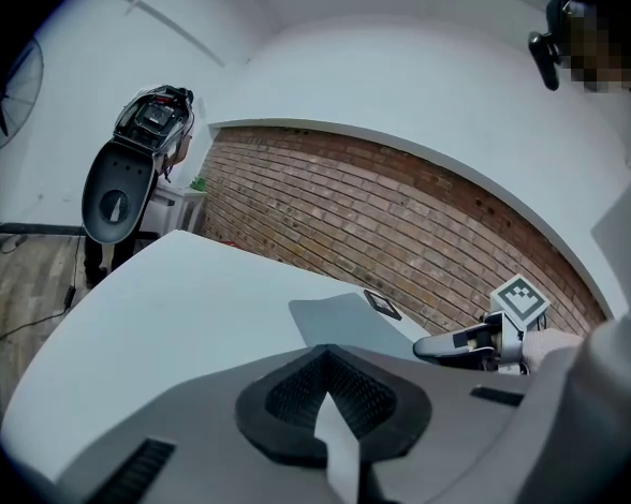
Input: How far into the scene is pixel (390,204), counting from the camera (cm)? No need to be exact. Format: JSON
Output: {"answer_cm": 73}
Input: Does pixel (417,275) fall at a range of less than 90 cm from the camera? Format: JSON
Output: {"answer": true}
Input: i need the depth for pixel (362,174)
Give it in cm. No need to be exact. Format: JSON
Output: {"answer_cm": 79}
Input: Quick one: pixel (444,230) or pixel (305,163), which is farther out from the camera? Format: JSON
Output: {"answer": "pixel (305,163)"}
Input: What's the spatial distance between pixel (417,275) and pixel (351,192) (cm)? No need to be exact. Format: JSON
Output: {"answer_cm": 52}
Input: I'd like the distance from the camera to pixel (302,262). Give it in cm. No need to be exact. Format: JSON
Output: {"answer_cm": 90}
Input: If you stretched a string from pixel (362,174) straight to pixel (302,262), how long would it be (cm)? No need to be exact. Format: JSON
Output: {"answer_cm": 58}
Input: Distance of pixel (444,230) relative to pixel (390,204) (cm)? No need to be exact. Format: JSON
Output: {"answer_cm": 28}
